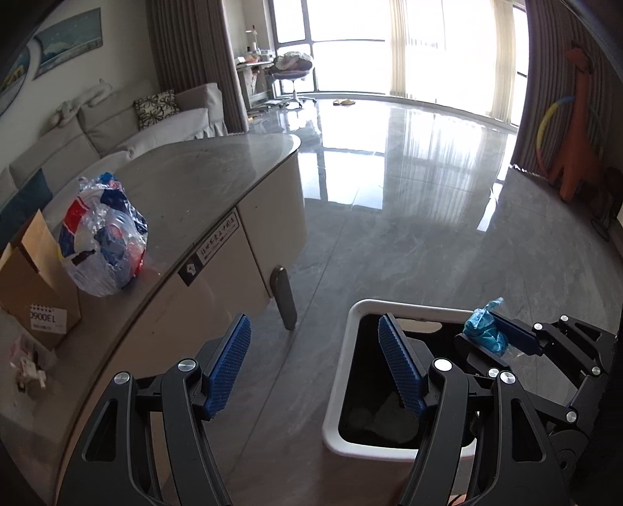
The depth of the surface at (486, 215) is 886 millimetres.
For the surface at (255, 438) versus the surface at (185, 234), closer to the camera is the surface at (185, 234).
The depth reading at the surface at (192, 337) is 283 millimetres.
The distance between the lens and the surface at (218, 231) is 293 millimetres.
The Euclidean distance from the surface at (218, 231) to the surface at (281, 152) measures 209 millimetres.
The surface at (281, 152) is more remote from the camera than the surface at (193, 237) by 152 millimetres.
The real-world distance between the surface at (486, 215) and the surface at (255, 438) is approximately 1207 millimetres.
